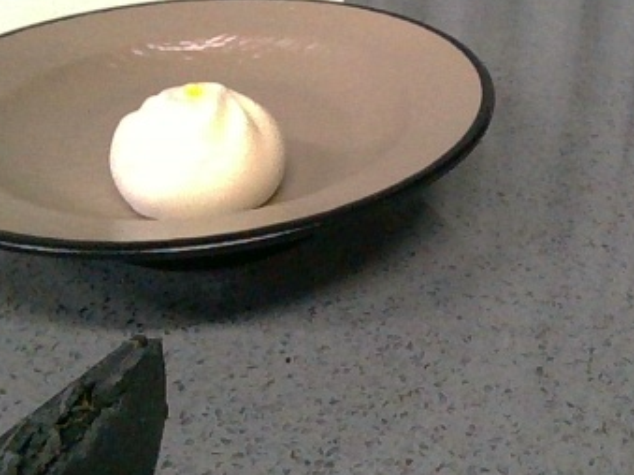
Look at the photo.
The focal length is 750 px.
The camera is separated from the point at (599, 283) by 249 mm.
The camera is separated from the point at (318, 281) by 258 mm.
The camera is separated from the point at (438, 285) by 253 mm.
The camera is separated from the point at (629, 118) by 356 mm.
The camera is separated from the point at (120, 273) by 268 mm.
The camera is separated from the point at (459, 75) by 287 mm.
